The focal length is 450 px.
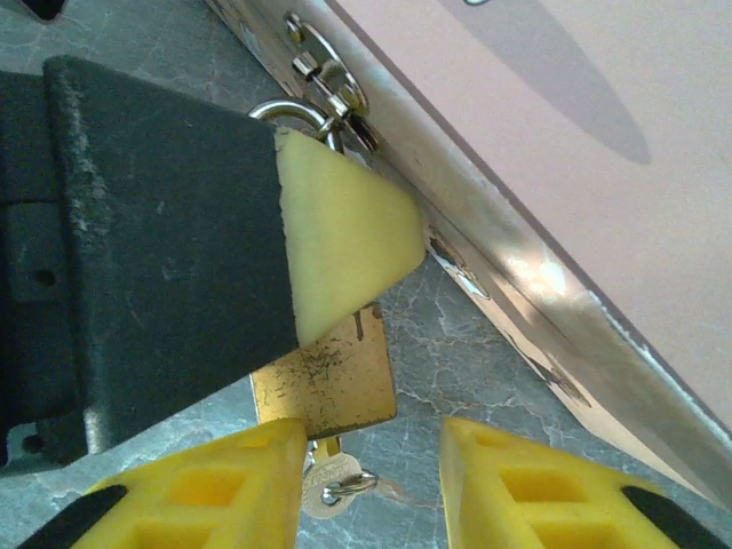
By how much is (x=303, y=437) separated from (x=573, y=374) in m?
0.07

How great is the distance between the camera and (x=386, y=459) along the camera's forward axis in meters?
0.15

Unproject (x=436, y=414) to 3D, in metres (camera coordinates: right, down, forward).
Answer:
(0.022, 0.048, 0.150)

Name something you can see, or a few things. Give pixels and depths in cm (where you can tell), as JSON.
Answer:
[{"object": "padlock", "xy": [326, 383], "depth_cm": 9.3}, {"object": "key", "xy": [329, 486], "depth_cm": 10.0}, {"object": "thin string", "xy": [389, 494]}, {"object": "pink tin", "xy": [538, 126], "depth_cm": 7.1}]

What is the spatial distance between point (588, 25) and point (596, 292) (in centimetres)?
4.4

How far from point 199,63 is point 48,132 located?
0.377 ft

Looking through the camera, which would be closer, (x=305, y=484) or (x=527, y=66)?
(x=527, y=66)

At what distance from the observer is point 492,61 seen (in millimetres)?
72

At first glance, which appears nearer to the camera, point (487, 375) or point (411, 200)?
point (411, 200)

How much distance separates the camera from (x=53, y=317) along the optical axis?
0.07 m

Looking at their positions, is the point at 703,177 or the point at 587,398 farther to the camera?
the point at 587,398

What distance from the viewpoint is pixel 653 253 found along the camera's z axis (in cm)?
6.9

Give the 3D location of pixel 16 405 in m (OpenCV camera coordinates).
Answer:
(-0.055, 0.021, 0.069)

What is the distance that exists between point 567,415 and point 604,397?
2.07 inches

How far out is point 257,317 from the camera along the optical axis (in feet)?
0.23

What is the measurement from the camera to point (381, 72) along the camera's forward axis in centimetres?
7.4

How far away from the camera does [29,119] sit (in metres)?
0.07

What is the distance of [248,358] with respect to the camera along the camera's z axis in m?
0.07
